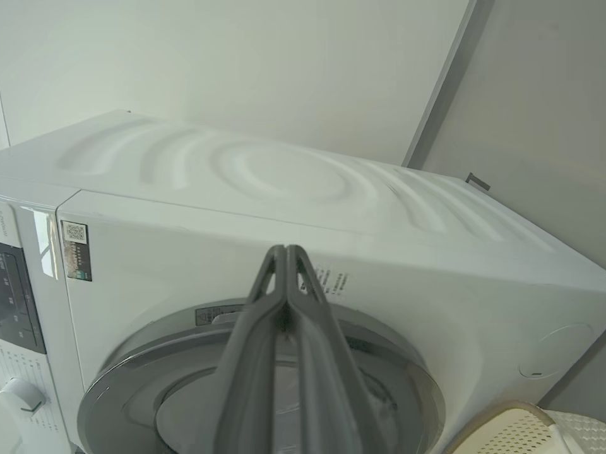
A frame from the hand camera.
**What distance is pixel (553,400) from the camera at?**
About 16.7 in.

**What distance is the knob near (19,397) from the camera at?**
About 13.5 in.

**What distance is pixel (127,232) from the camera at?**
About 11.2 in.

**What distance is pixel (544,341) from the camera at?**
About 14.6 in.

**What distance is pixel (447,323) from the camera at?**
About 13.8 in.

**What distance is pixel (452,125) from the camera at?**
About 33.4 in.

